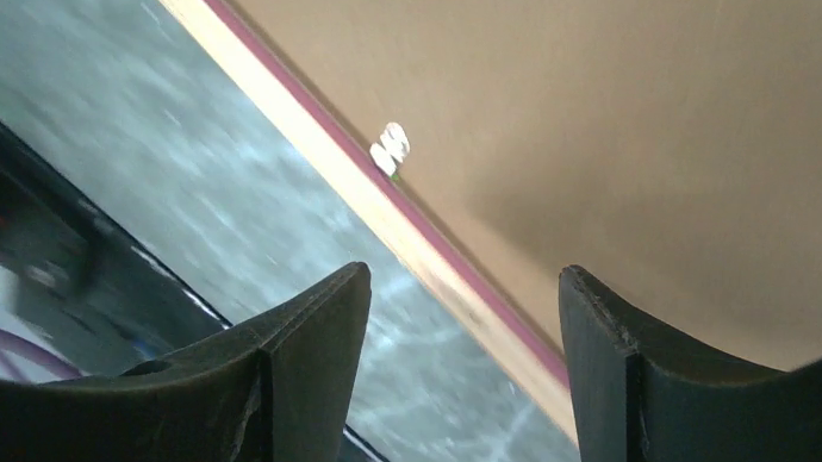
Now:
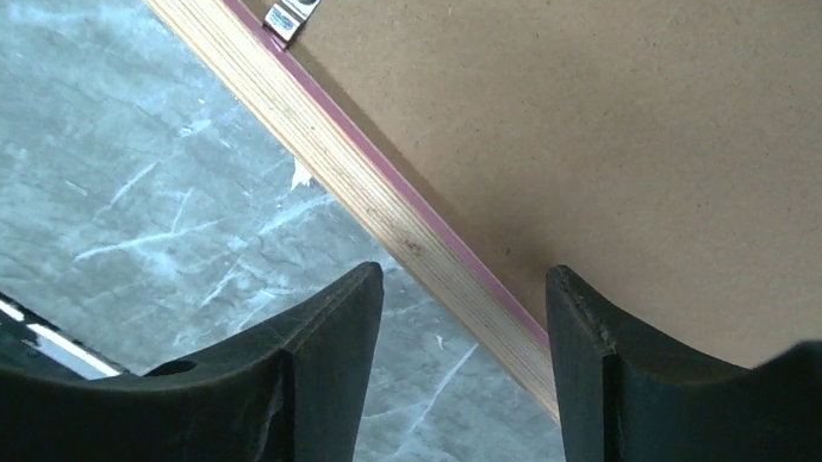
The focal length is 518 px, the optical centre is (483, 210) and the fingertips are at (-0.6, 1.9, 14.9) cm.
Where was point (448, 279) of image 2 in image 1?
[501, 344]
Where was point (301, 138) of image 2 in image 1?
[394, 237]
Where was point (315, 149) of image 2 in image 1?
[403, 245]
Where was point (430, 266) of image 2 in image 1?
[490, 331]
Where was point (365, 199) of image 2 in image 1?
[438, 284]
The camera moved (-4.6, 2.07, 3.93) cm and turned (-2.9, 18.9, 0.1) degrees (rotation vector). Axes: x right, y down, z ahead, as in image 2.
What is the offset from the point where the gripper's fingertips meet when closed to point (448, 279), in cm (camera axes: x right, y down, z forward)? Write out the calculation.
In image 1: (501, 344)
Lens distortion: small
With the camera's turn undone = (501, 344) rotated by (2.9, -18.9, -0.1) degrees = (327, 322)
Disparity in x = 327 − 448 = -121 px
Pixels from centre = 327 − 483 = -156 px
Depth = (focal length × move right − pixels from centre × move ahead) / disparity = (518 × (-4.6) − (-156) × 3.93) / (-121) = (-2382.8 − (-613.08)) / (-121) = -1769.72 / (-121) = 14.6 cm
Right of the camera = (x − centre x) × depth / focal length = (448 − 483) × 14.6 / 518 = -1.0 cm
Down from the camera = (y − centre y) × depth / focal length = (279 − 210) × 14.6 / 518 = 1.9 cm
Offset = (right, down, depth) − fingertips = (-1.0, 1.9, 14.6) − (-0.6, 1.9, 14.9) = (-0.4, 0.0, -0.3) cm
Between the fingers? yes
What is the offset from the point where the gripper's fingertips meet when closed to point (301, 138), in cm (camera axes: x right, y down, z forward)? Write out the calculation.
In image 1: (394, 237)
Lens distortion: small
With the camera's turn undone = (394, 237) rotated by (2.9, -18.9, -0.1) degrees = (200, 213)
Disparity in x = 200 − 301 = -101 px
Pixels from centre = 200 − 483 = -283 px
Depth = (focal length × move right − pixels from centre × move ahead) / disparity = (518 × (-4.6) − (-283) × 3.93) / (-101) = (-2382.8 − (-1112.19)) / (-101) = -1270.61 / (-101) = 12.6 cm
Right of the camera = (x − centre x) × depth / focal length = (301 − 483) × 12.6 / 518 = -4.4 cm
Down from the camera = (y − centre y) × depth / focal length = (138 − 210) × 12.6 / 518 = -1.8 cm
Offset = (right, down, depth) − fingertips = (-4.4, -1.8, 12.6) − (-0.6, 1.9, 14.9) = (-3.8, -3.7, -2.3) cm
Between the fingers? no
